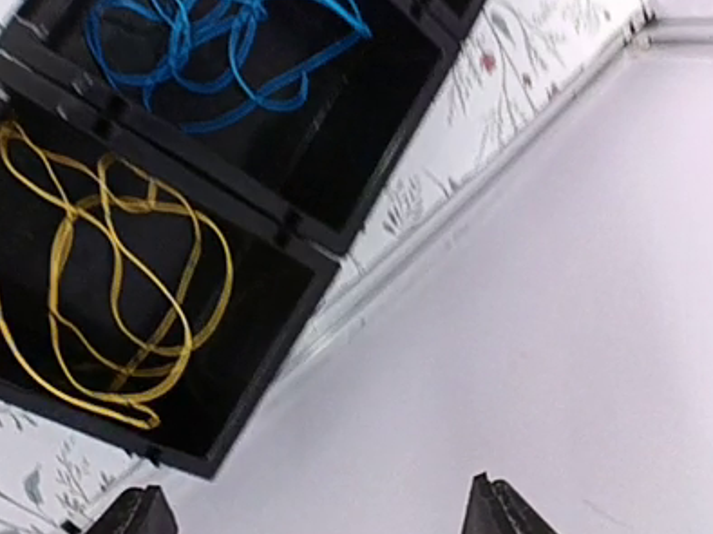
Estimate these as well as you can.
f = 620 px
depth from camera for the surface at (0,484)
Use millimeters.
approximately 295 mm
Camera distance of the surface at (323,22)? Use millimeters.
approximately 317 mm
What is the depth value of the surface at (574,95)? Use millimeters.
approximately 493 mm
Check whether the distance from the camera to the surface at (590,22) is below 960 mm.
yes
